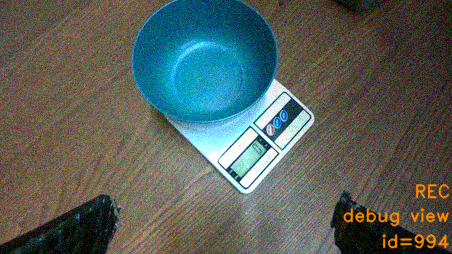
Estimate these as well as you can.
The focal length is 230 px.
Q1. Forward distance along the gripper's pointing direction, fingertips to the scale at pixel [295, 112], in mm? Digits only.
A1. 233

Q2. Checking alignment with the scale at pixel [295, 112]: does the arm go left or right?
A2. right

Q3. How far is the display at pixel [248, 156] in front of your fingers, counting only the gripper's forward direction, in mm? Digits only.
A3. 190

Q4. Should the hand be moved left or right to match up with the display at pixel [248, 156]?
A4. right

